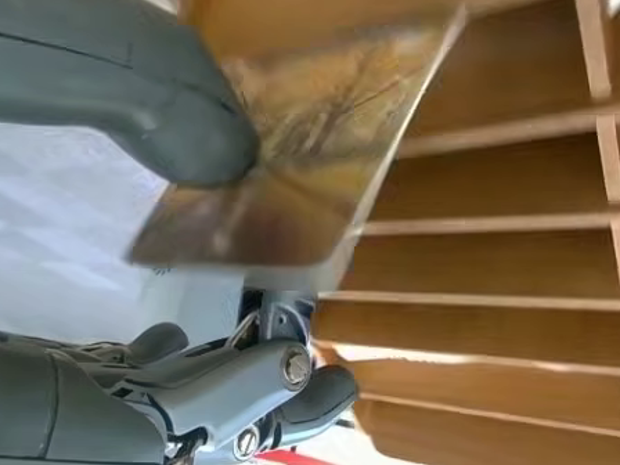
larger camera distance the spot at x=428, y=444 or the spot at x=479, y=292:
The spot at x=428, y=444.
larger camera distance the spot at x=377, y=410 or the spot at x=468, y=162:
The spot at x=377, y=410.
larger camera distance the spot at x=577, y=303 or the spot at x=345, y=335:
The spot at x=345, y=335.
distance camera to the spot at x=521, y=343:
0.187 m.
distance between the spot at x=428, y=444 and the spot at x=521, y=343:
0.071 m.
